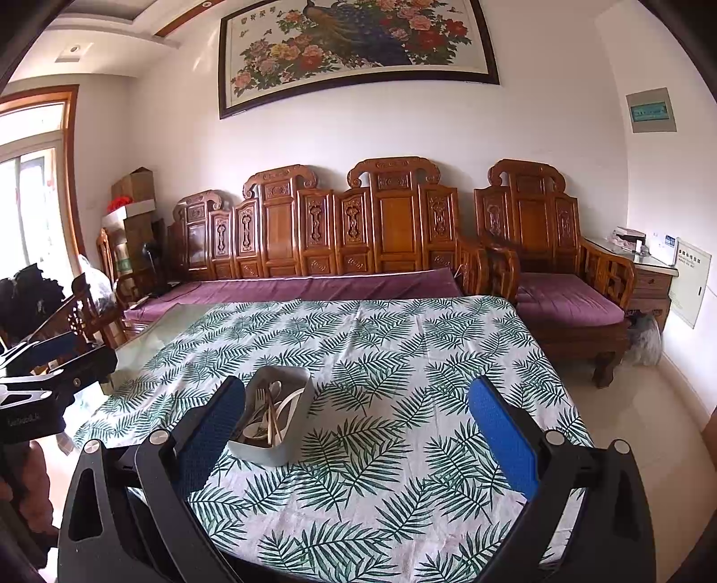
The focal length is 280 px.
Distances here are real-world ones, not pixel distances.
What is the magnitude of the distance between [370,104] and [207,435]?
5.696 feet

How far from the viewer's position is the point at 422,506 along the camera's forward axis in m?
0.299

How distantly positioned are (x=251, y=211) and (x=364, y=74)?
1138 millimetres

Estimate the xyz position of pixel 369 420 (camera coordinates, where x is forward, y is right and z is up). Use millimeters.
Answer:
(469, 24, -214)

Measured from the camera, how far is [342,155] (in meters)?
1.468

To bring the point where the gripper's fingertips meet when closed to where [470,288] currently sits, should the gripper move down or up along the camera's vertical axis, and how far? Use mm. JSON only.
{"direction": "up", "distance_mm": 98}

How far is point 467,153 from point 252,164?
1.345m

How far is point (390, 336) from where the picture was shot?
0.726 meters

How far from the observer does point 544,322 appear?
2.938 ft

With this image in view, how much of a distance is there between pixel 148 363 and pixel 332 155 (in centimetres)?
143.2

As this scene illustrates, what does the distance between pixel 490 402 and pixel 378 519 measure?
1.051 ft

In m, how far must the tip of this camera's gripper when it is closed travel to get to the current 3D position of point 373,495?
0.312

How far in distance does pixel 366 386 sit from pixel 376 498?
10.07 inches

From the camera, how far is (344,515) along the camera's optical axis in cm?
30.0

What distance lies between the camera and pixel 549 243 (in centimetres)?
130.4

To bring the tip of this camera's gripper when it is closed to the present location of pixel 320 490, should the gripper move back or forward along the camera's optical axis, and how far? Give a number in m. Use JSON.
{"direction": "forward", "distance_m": 0.211}

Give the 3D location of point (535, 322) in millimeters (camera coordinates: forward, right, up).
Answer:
(908, 692, -75)

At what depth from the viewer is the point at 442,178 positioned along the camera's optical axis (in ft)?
4.648

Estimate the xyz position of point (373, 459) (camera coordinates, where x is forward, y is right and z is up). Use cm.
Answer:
(38.9, 2.6, -24.8)

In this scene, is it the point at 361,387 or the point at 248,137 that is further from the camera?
the point at 248,137

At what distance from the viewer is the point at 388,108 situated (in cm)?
131.1

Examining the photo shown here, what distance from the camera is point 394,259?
1.527 meters

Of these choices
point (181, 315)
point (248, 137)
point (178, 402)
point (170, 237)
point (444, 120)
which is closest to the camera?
point (178, 402)

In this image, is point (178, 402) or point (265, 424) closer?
point (265, 424)

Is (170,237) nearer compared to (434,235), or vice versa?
(434,235)

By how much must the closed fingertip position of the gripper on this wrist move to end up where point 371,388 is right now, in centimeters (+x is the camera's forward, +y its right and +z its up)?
(42.2, 2.8, -13.9)

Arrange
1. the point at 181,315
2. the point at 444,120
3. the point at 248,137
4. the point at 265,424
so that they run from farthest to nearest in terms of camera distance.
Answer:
the point at 248,137 → the point at 444,120 → the point at 181,315 → the point at 265,424
